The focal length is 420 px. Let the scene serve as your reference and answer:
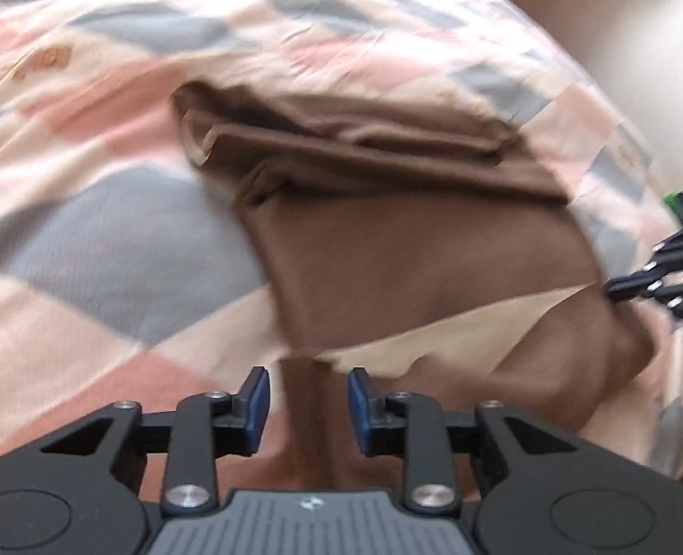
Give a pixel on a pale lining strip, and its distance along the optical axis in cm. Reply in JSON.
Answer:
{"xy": [460, 327], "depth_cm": 26.4}

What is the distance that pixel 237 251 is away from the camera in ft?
0.775

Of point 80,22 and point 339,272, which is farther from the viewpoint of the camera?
point 80,22

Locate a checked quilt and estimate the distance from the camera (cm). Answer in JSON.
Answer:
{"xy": [105, 255], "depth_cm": 19.9}

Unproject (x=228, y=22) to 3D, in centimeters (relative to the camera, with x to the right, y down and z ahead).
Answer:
(-12.3, -29.0, 39.9)

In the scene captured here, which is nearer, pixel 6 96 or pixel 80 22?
pixel 6 96

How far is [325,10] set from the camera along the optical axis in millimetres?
523

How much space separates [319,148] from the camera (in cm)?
28.2

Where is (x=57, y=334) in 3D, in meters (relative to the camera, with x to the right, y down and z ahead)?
(-0.134, 0.027, 0.164)

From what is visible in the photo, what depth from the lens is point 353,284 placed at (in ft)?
0.835

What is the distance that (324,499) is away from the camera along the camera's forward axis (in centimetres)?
6.2

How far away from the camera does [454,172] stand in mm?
344

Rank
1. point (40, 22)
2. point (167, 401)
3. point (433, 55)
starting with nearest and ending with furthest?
point (167, 401)
point (40, 22)
point (433, 55)

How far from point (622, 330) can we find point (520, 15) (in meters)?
1.159

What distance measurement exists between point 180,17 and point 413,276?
368 mm

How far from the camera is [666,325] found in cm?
42.4

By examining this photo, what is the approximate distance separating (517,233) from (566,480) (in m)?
0.317

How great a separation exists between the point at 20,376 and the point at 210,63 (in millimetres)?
320

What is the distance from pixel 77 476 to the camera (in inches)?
2.25

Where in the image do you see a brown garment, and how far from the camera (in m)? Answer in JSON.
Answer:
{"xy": [408, 231], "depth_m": 0.300}
